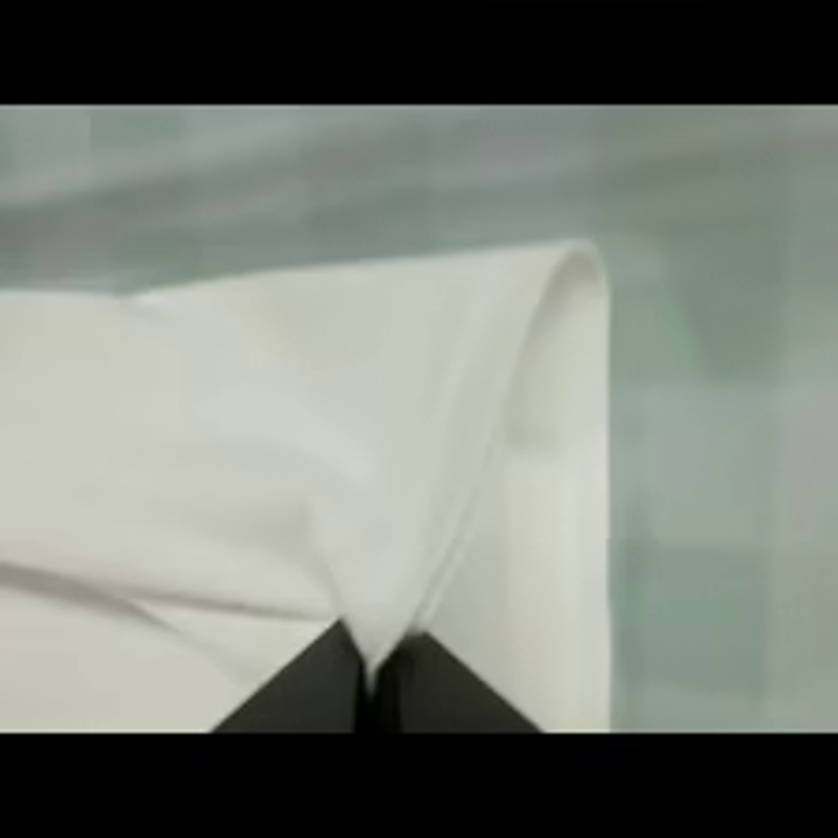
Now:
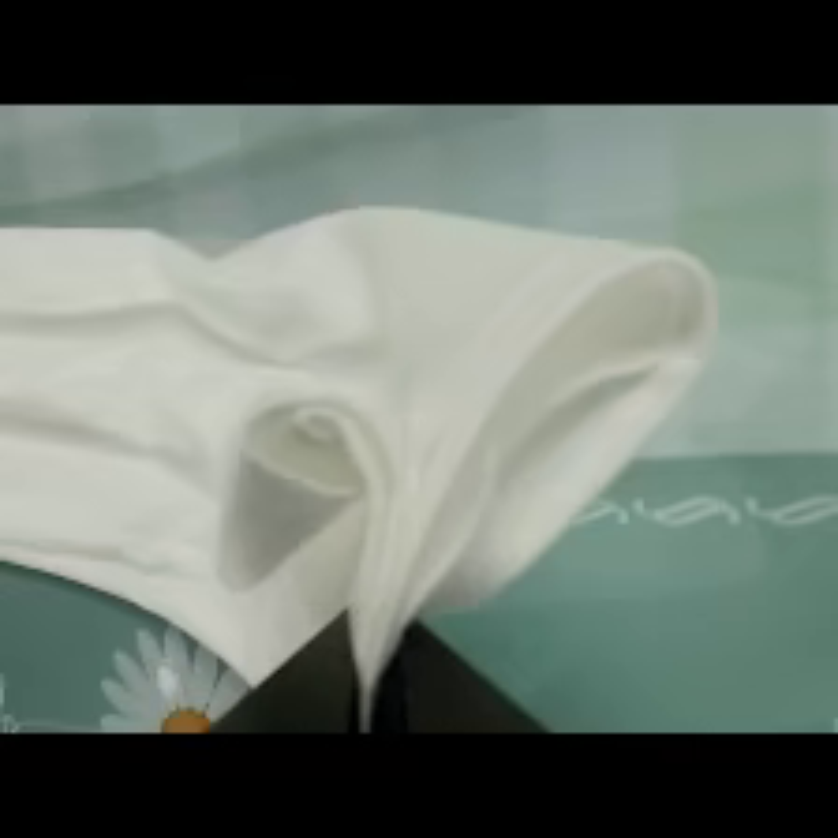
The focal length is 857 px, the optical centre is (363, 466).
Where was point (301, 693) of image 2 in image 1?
on the gripper
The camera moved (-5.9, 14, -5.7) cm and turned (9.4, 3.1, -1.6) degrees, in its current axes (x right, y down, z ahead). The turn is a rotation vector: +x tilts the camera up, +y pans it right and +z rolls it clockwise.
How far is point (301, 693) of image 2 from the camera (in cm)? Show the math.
Same point in image 1: it moves with the camera, so can't triangulate
Depth: about 14.4 cm
